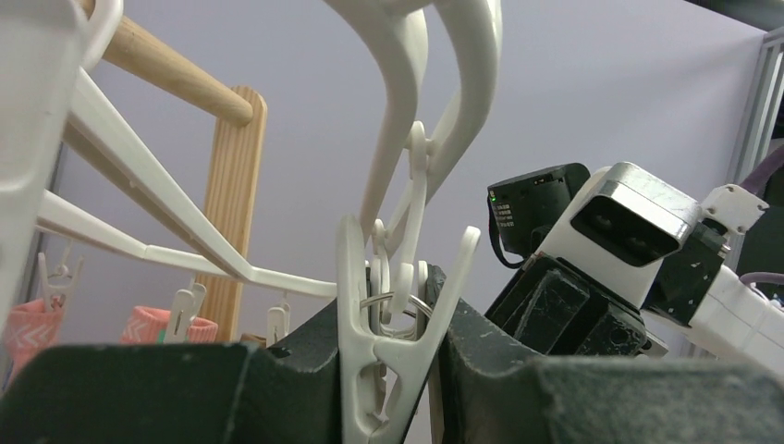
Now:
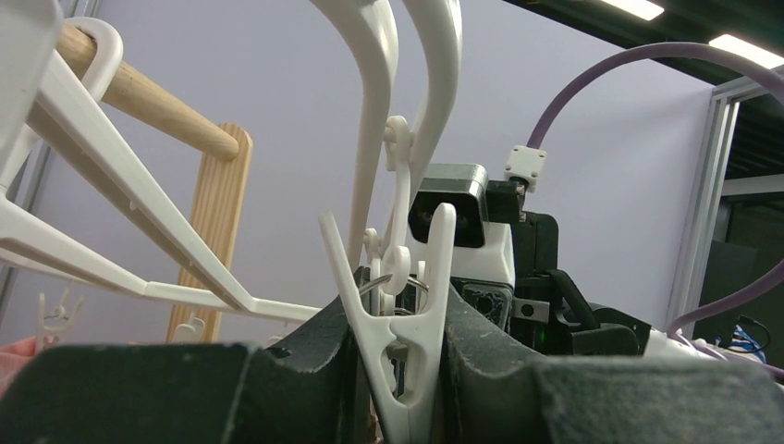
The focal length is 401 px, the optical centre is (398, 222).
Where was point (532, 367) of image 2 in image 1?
on the gripper
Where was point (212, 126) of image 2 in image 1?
[223, 88]
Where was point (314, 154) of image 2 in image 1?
[331, 118]
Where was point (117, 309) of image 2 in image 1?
[145, 276]
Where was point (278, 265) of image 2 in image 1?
[298, 231]
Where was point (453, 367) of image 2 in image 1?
on the gripper
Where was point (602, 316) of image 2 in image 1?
moved
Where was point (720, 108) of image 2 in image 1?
[772, 57]
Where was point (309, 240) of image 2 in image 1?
[328, 206]
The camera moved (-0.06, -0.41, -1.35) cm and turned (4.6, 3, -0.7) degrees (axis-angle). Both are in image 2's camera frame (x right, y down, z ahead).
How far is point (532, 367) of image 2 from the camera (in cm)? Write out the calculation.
Same point in image 1: it moves with the camera, so can't triangulate
Depth ≈ 3.9 cm
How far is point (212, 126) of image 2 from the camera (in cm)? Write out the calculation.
Same point in image 1: (223, 88)
Lens distortion: small
With the camera's turn undone = (223, 88) rotated by (-4.6, -3, 0.7) degrees = (203, 118)
Shift in x = 203 - 212 = -9 px, too small to triangulate
Depth ≈ 36.1 cm
